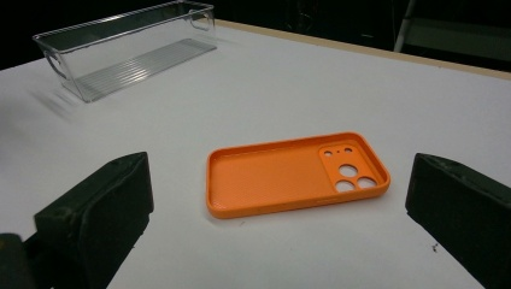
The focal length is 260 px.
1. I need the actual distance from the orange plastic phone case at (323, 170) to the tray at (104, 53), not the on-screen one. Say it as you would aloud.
thirty-two centimetres
